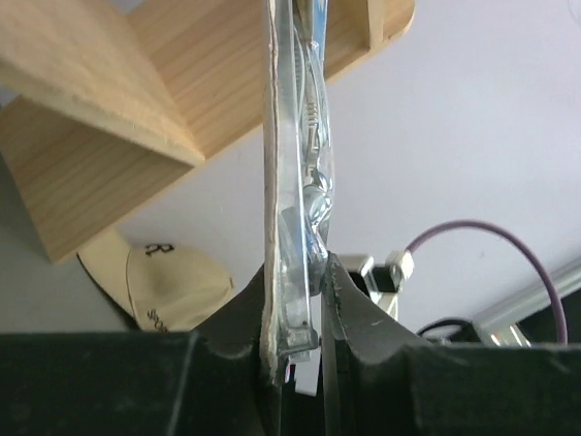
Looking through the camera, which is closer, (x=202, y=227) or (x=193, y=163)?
(x=193, y=163)

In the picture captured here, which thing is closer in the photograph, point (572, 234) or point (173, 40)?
point (173, 40)

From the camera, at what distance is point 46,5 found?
280 millimetres

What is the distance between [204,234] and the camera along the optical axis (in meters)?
0.652

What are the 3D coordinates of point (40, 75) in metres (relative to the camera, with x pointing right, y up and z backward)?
(-0.136, 0.078, -0.220)

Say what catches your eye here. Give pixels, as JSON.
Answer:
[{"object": "pack", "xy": [294, 168]}]

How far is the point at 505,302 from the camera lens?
736 mm

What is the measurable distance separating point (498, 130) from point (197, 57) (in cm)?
46.1

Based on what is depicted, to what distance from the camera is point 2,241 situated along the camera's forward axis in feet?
1.358

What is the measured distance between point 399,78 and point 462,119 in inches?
4.71

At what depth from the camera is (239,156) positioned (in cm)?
60.8

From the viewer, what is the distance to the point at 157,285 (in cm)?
54.2

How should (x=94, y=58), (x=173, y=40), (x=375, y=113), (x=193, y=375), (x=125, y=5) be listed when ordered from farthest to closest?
(x=375, y=113) > (x=125, y=5) > (x=173, y=40) > (x=94, y=58) > (x=193, y=375)

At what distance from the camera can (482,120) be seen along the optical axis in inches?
23.81

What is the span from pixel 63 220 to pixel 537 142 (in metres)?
0.678

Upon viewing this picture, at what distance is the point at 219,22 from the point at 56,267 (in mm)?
327

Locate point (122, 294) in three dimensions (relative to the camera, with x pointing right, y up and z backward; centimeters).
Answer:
(-21.3, -9.7, -51.4)

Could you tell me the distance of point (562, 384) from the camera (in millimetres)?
31
